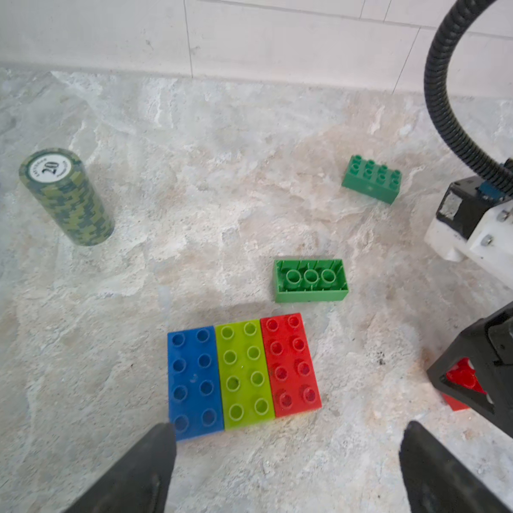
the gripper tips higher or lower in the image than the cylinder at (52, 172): lower
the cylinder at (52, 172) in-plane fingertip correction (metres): left 0.168 / up 0.053
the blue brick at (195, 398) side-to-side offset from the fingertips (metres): left 0.057
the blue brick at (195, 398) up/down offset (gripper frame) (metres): down 0.058
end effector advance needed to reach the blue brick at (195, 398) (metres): 0.061
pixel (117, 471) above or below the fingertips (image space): below
